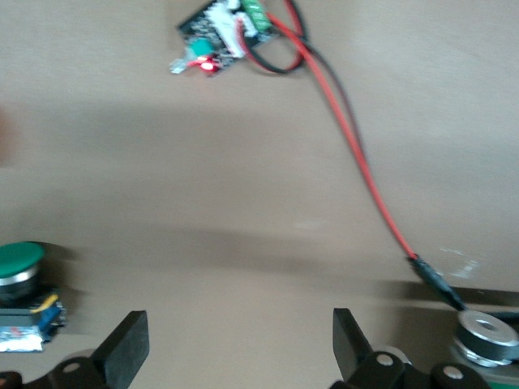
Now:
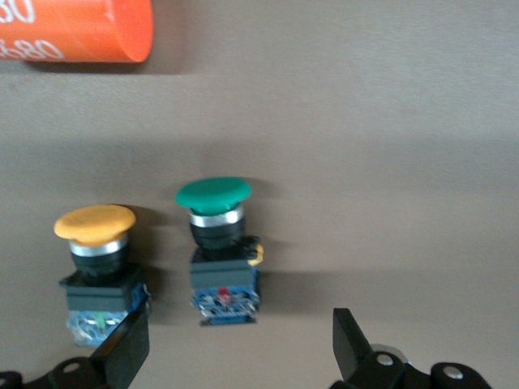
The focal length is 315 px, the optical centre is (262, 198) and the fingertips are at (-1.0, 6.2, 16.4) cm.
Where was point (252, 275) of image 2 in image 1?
[44, 316]
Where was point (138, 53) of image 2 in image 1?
out of view
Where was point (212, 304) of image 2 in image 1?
[7, 338]
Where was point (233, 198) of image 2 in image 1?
[24, 265]
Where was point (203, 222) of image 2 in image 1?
[2, 282]
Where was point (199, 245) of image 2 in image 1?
out of view
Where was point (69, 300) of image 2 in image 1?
out of view
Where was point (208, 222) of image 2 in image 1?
[5, 282]
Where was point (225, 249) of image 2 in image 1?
[21, 298]
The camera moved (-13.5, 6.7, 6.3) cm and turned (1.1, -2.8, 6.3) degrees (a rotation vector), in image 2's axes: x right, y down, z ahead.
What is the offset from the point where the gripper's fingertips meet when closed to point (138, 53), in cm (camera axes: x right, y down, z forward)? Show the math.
Match in image 1: out of view, so can't triangulate
Estimated depth ~ 14.7 cm
Right of the camera = (x - centre x) * depth / focal length = (138 - 262) * 14.7 / 315 = -5.8 cm
Down from the camera = (y - centre y) * depth / focal length = (53 - 198) * 14.7 / 315 = -6.8 cm
From the fingertips = (right, down, depth) - fingertips = (-5.8, -6.8, 14.7) - (-1.0, 6.2, 16.4) = (-4.8, -13.0, -1.7) cm
Would the fingertips close on that exact spot? no
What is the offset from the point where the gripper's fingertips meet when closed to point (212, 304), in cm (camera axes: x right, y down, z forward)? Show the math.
Match in image 1: (7, 338)
Lens distortion: small
With the camera's turn undone = (7, 338) rotated by (-1.1, 2.8, -6.3) degrees = (46, 366)
Shift in x = 46 - 212 = -166 px
Pixels from centre = 46 - 262 = -216 px
Depth = (focal length * move right - pixels from centre * move ahead) / shift = (315 * (-13.5) - (-216) * 6.3) / (-166) = (-4252.5 - (-1360.8)) / (-166) = -2891.7 / (-166) = 17.4 cm
Right of the camera = (x - centre x) * depth / focal length = (212 - 262) * 17.4 / 315 = -2.8 cm
Down from the camera = (y - centre y) * depth / focal length = (304 - 198) * 17.4 / 315 = 5.9 cm
From the fingertips = (right, down, depth) - fingertips = (-2.8, 5.9, 17.4) - (-1.0, 6.2, 16.4) = (-1.8, -0.3, 1.0) cm
Would the fingertips close on that exact spot? maybe
